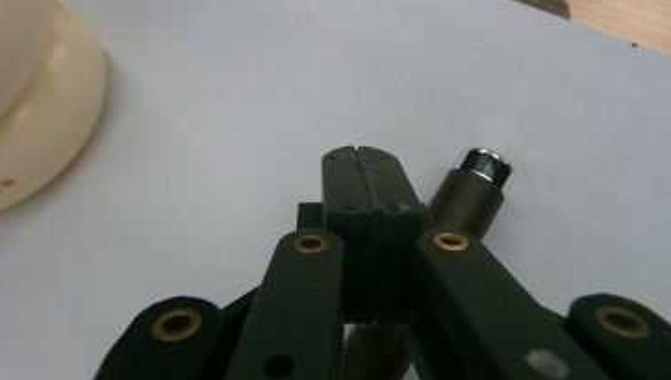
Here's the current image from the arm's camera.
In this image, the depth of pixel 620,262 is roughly 124 millimeters.
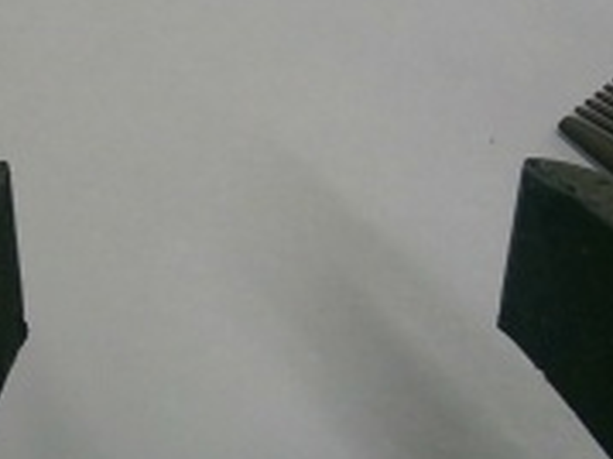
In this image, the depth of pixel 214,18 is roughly 204 millimeters.
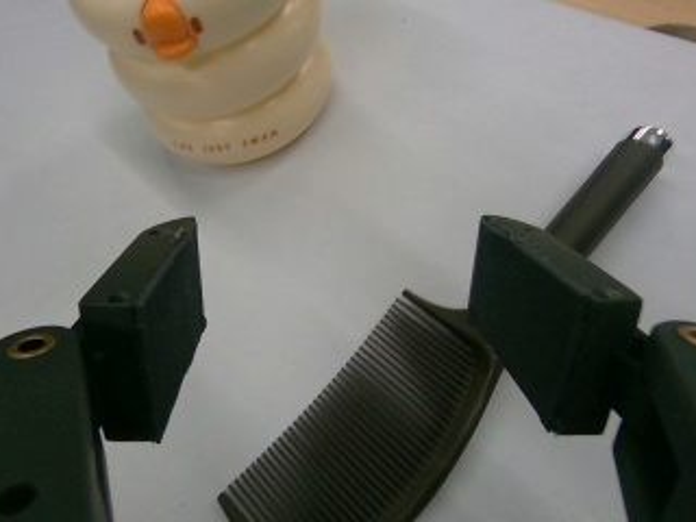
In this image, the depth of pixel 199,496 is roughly 162 millimeters.
